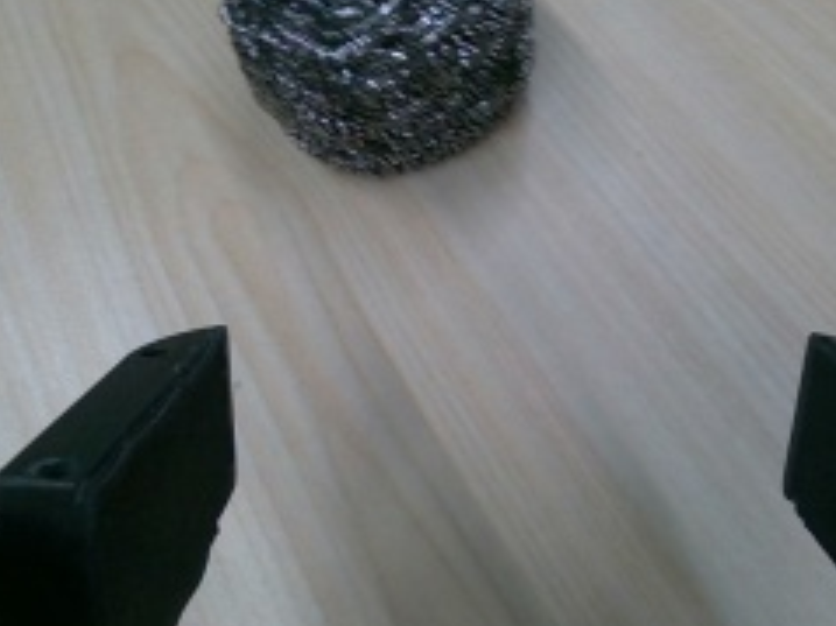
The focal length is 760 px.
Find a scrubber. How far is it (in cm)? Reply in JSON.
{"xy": [379, 29], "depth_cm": 12.8}
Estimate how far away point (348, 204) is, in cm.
15.9
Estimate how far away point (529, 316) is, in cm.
14.7
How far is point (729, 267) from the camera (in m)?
0.146
